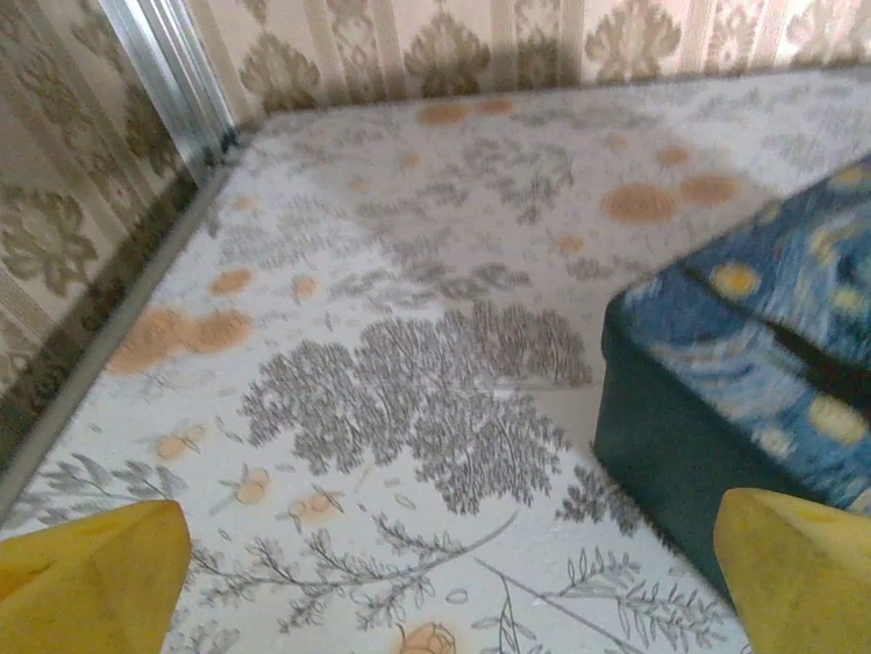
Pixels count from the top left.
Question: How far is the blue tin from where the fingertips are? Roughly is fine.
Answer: My estimate: 9 cm.

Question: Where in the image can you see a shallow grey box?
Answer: I can't answer that: there isn't a shallow grey box in the photo.

